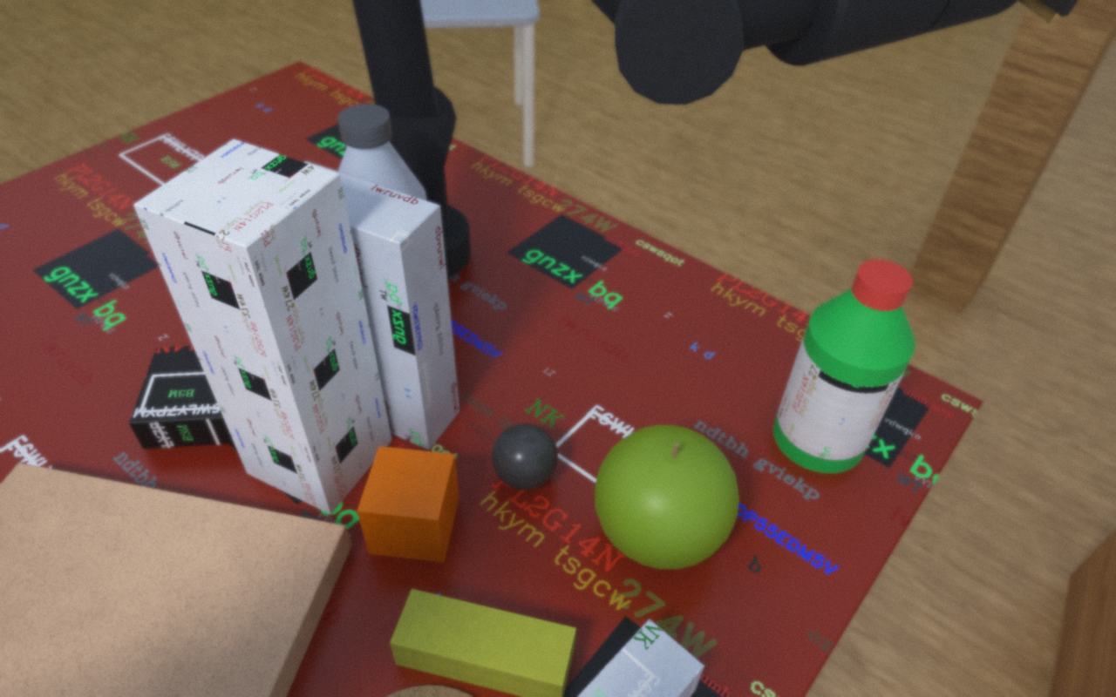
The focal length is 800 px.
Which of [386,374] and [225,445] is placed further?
[225,445]

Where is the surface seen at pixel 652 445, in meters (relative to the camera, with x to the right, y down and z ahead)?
(0.054, 0.055, 0.452)

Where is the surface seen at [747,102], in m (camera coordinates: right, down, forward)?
(0.648, -0.842, 2.731)

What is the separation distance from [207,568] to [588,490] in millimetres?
231

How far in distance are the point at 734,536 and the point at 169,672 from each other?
0.326 metres

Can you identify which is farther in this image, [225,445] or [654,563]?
[225,445]

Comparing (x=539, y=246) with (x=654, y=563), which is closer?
(x=654, y=563)

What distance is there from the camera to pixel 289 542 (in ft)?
1.516

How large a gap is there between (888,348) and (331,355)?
31.7 cm

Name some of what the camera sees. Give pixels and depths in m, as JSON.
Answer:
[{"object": "box", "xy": [275, 314], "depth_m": 0.386}, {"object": "block", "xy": [410, 504], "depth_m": 0.456}]

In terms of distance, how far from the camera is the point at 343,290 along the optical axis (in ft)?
1.413

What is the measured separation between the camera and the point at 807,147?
8.314ft

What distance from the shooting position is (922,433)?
1.844 ft

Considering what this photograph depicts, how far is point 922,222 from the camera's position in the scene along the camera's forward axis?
2.266 meters

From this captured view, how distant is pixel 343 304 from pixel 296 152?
0.423 metres

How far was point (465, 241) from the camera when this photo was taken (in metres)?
0.656

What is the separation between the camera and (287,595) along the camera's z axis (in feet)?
1.440

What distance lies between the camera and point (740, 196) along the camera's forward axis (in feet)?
7.657
